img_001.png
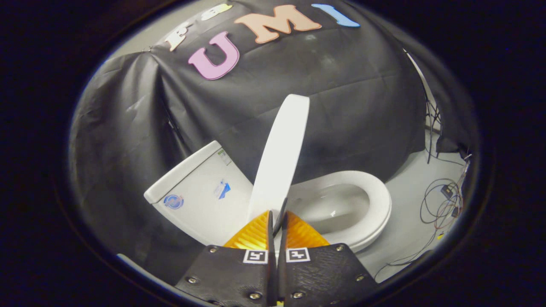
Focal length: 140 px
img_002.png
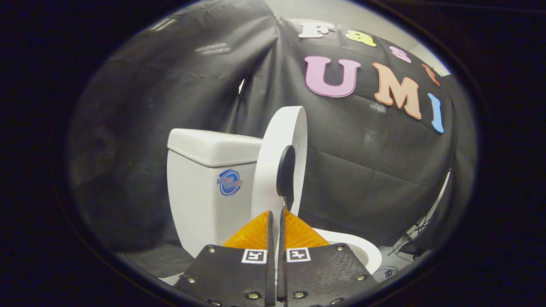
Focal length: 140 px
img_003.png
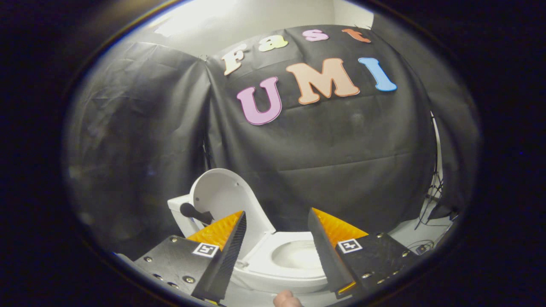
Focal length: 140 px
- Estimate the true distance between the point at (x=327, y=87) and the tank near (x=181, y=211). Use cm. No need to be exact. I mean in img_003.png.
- Around 88 centimeters
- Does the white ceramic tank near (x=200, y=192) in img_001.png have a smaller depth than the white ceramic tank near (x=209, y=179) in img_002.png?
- No
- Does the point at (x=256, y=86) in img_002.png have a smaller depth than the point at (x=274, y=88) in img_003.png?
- Yes
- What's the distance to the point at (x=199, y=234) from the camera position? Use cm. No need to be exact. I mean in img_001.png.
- Around 27 centimeters
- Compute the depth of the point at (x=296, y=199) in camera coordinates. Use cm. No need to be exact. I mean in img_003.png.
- Around 78 centimeters
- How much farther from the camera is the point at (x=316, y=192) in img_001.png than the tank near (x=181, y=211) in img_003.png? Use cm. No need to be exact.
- 14 centimeters
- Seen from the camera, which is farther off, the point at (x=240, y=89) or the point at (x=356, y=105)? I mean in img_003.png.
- The point at (x=240, y=89)
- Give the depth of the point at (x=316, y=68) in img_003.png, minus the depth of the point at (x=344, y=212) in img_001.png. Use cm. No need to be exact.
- 26 centimeters
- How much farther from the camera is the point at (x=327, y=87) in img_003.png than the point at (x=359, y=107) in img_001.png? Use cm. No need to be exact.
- 12 centimeters
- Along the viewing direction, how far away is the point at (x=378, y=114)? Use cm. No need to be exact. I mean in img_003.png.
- Around 56 centimeters
